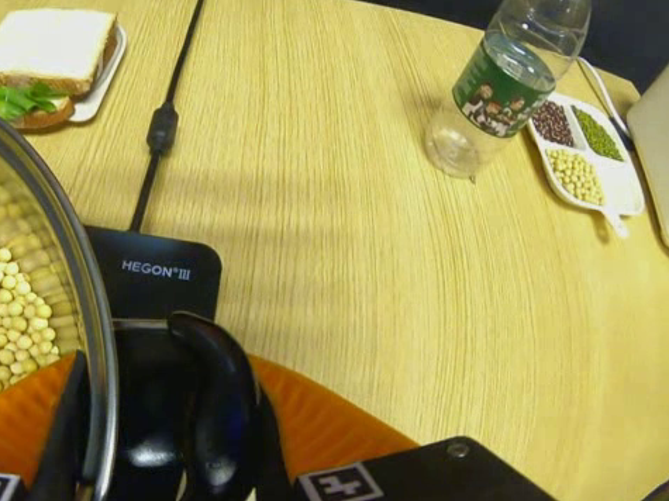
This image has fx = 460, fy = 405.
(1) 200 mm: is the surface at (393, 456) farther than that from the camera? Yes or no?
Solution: no
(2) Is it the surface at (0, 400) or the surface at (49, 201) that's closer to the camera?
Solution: That's the surface at (0, 400).
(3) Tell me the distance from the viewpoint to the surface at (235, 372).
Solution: Depth: 119 mm.
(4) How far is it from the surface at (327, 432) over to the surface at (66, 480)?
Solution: About 60 mm, straight-line.
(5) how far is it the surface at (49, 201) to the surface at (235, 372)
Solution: It's about 79 mm.
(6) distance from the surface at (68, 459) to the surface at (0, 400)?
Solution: Approximately 27 mm.
